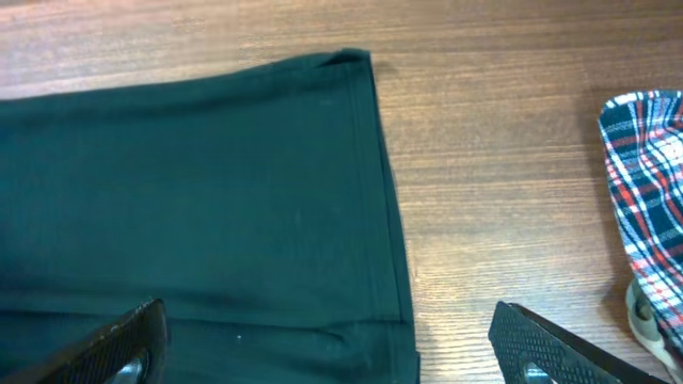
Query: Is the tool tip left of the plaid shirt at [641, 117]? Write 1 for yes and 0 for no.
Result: 1
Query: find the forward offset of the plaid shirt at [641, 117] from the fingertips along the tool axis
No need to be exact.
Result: 20 centimetres
